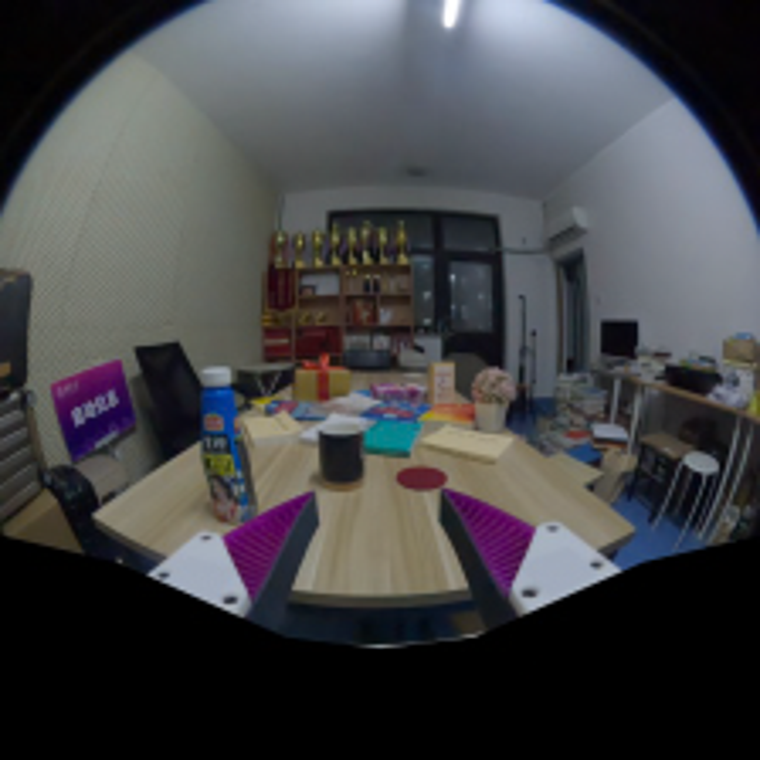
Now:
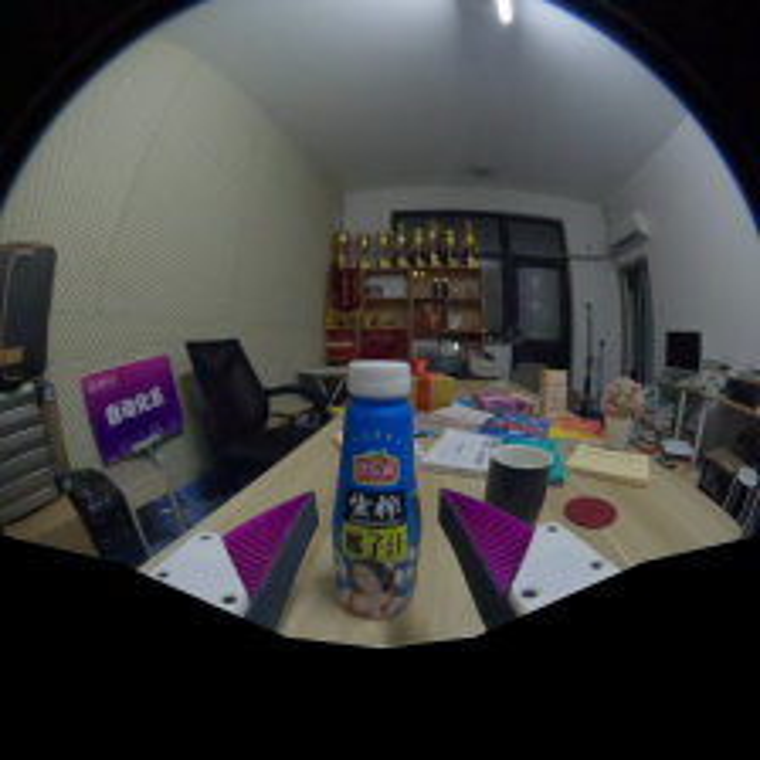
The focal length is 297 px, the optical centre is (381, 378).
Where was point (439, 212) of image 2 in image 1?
[375, 211]
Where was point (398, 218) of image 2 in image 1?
[334, 218]
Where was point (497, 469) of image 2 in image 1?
[322, 439]
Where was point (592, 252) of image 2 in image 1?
[527, 246]
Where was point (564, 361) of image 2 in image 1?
[496, 351]
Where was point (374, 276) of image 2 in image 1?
[309, 275]
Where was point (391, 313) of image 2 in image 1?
[325, 310]
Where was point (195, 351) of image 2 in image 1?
[142, 355]
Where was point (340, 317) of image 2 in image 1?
[277, 315]
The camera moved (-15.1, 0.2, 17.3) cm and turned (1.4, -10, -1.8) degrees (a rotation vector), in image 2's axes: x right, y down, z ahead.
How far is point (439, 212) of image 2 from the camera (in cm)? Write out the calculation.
In image 1: (375, 211)
Lens distortion: too large to triangulate
Estimated depth ≈ 321.5 cm
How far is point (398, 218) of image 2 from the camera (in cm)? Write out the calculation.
In image 1: (334, 218)
Lens distortion: too large to triangulate
Estimated depth ≈ 330.3 cm
